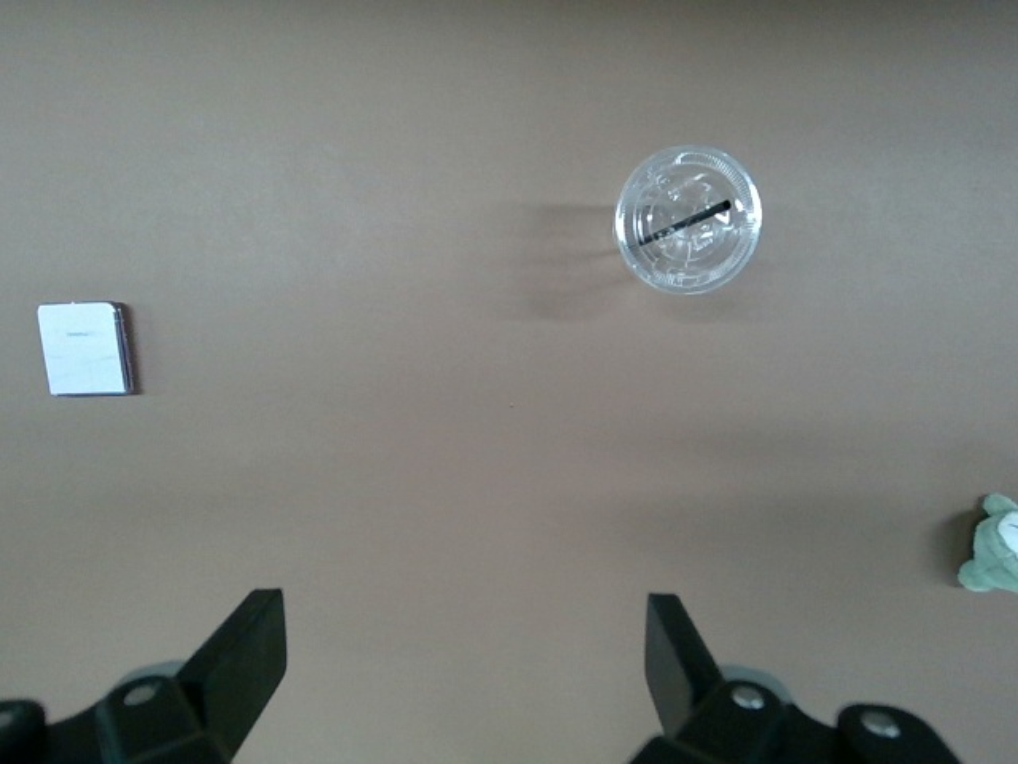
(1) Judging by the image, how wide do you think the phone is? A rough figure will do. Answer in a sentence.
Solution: For the phone, the width is 8 cm.
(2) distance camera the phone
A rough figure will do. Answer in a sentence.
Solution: By my estimate, the phone is 56 cm from the camera.
